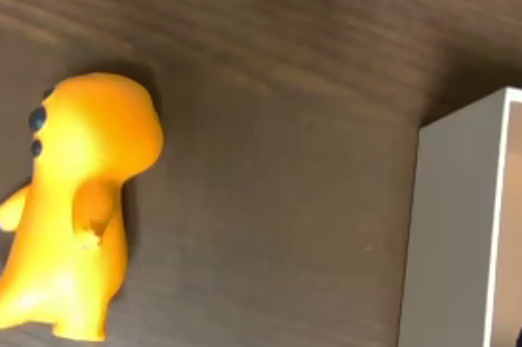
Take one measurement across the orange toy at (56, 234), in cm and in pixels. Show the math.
Physical size: about 12.9 cm
Opposite edges: (29, 321), (107, 74)
Size in pixels = sqrt((107 - 29)^2 + (321 - 74)^2) = 259 px
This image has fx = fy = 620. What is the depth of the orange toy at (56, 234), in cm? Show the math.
Distance from the camera = focal length * physical size / size in pixels = 620 * 12.9 / 259 = 30.9 cm
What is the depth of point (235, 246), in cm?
36.8
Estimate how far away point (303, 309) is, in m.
0.365
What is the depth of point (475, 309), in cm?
28.1
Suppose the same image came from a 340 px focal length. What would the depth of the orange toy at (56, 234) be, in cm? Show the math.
Distance from the camera = focal length * physical size / size in pixels = 340 * 12.9 / 259 = 16.9 cm
